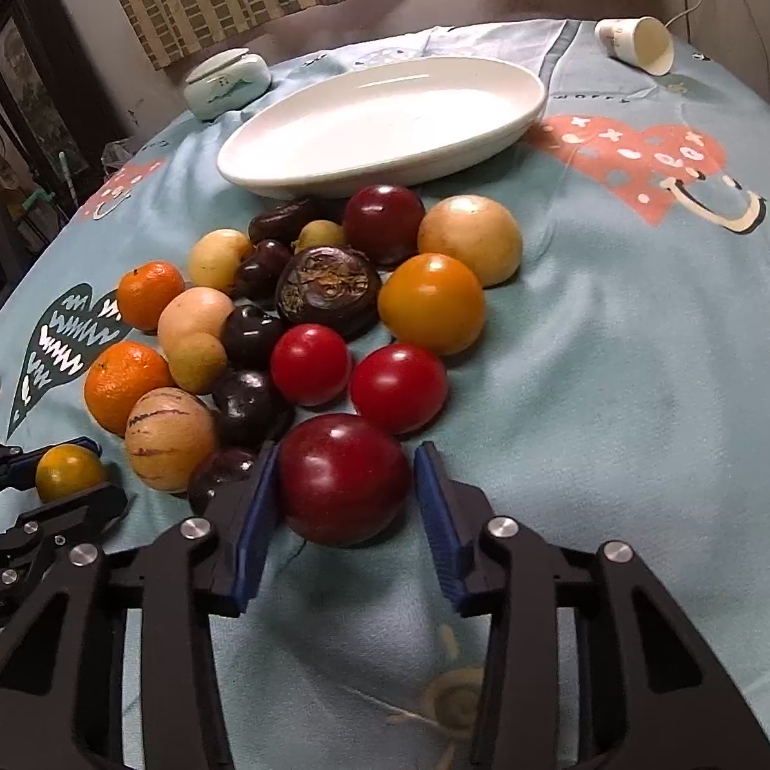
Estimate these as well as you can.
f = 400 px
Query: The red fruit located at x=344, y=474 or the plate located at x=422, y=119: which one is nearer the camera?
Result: red fruit
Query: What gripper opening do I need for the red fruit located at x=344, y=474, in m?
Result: 0.038
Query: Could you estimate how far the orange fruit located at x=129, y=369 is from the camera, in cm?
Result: 15.9
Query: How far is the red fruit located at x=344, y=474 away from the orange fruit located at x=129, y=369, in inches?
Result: 4.6
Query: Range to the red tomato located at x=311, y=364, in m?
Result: 0.139
